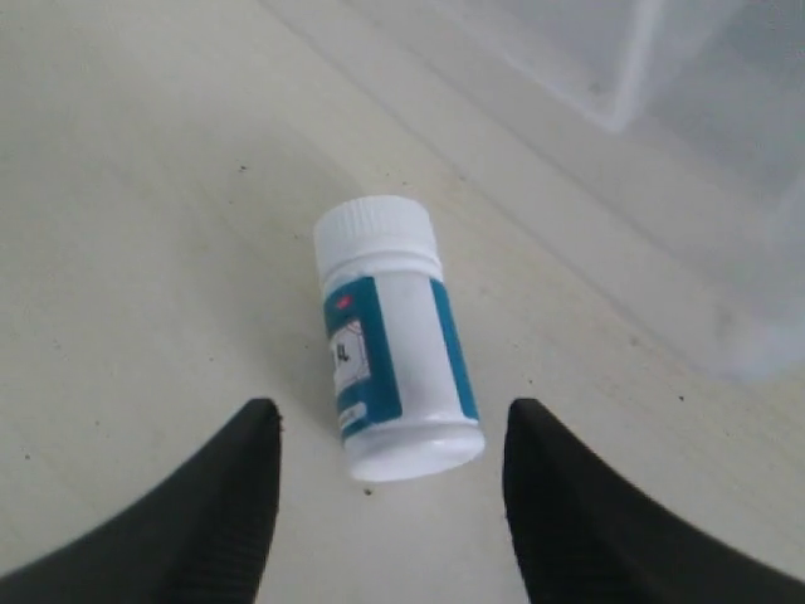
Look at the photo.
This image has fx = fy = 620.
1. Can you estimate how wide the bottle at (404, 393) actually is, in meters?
0.033 m.
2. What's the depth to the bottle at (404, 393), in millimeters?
148 mm.
